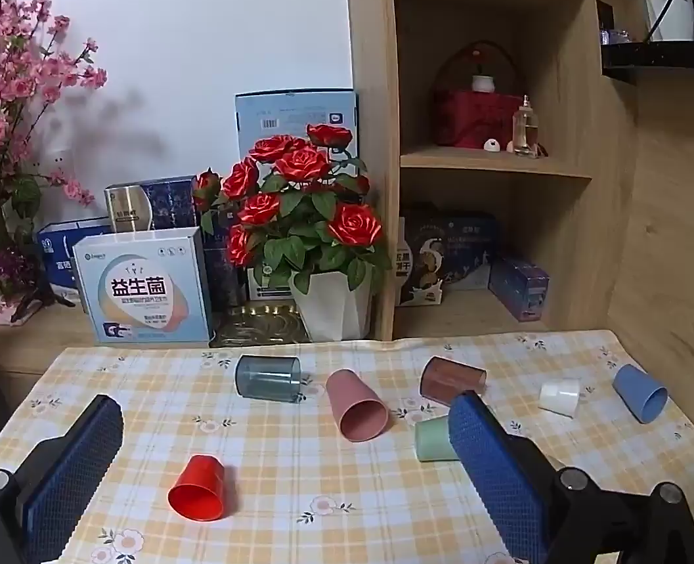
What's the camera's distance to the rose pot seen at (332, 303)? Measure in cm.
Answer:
72.2 cm
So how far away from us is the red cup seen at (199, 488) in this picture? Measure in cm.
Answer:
41.3 cm
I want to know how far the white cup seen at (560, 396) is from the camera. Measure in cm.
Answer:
55.8 cm
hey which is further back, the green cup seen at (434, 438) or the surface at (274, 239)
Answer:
the surface at (274, 239)
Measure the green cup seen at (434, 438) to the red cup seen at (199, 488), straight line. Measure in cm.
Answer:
29.7 cm
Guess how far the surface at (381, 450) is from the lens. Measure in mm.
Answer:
527 mm
